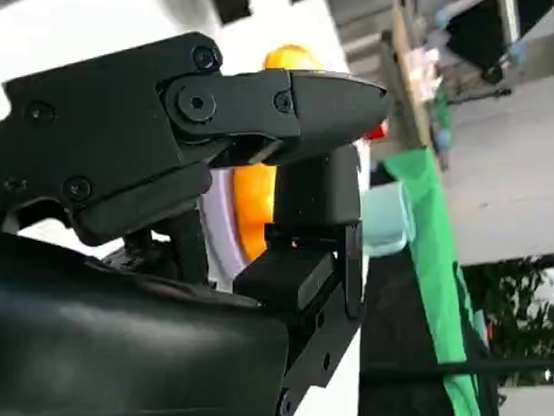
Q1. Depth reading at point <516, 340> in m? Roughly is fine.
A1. 3.9

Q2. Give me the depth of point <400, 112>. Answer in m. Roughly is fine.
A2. 2.1

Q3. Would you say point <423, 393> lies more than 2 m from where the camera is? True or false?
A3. false

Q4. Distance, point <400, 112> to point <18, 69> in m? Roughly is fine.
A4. 2.0

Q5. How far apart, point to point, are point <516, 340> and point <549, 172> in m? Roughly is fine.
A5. 2.0

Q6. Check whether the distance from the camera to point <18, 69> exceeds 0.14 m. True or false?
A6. true

